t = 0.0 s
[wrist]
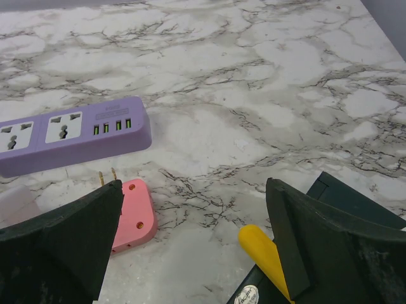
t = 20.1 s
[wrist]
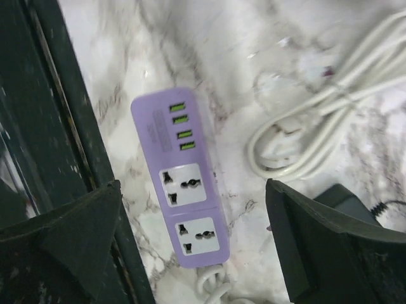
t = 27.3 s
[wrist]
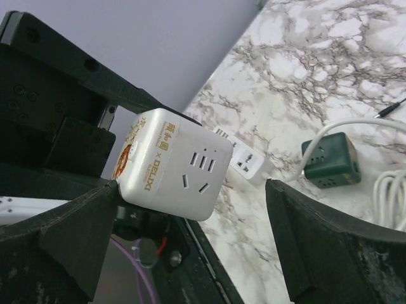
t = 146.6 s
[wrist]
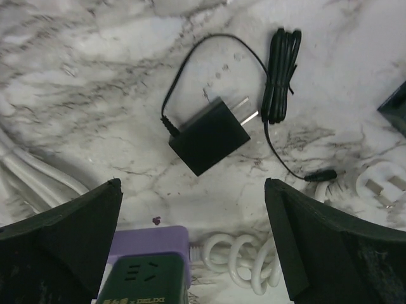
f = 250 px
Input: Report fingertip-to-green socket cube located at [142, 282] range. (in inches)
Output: about 3.2 inches
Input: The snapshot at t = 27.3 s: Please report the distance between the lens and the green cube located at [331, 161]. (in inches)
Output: about 12.2 inches
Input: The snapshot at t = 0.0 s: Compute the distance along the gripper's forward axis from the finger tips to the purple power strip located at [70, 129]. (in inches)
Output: about 3.6 inches
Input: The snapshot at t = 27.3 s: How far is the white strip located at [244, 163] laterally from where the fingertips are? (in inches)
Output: 3.0 inches right
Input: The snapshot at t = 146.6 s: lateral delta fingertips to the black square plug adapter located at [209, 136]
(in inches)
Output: 0.4 inches right
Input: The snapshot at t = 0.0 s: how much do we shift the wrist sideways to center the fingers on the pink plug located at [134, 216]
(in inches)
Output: 2.0 inches left
